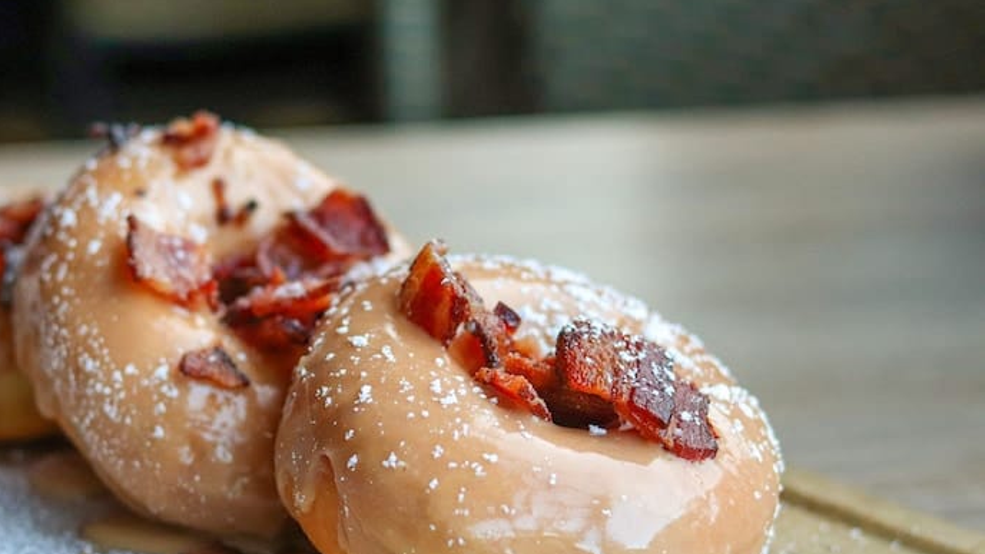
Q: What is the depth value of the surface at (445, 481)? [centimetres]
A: 39.4 centimetres.
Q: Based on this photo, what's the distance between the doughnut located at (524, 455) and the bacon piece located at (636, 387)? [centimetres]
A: 2.4 centimetres.
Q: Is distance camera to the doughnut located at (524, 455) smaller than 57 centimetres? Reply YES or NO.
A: YES.
